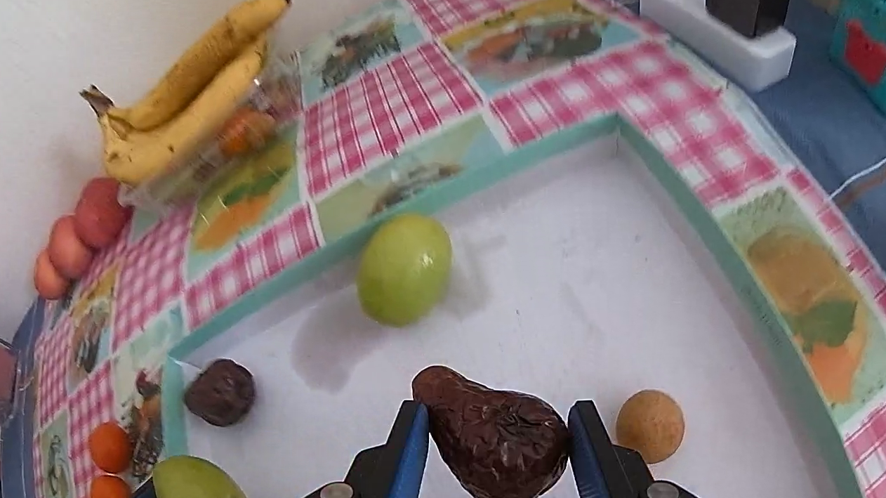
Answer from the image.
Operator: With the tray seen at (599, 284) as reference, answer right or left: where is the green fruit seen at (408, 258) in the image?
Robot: Left
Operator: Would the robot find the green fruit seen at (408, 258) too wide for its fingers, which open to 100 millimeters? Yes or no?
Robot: No
